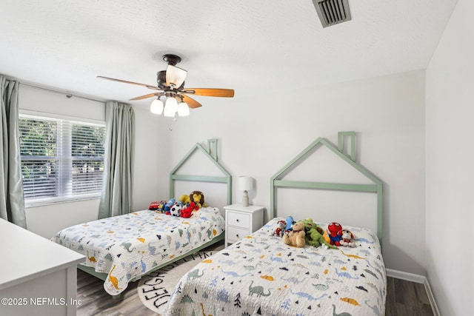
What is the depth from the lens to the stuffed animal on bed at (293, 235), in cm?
243.2
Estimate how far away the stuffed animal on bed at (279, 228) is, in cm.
272.5
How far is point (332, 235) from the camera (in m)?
2.449
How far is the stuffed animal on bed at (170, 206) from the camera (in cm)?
391.2
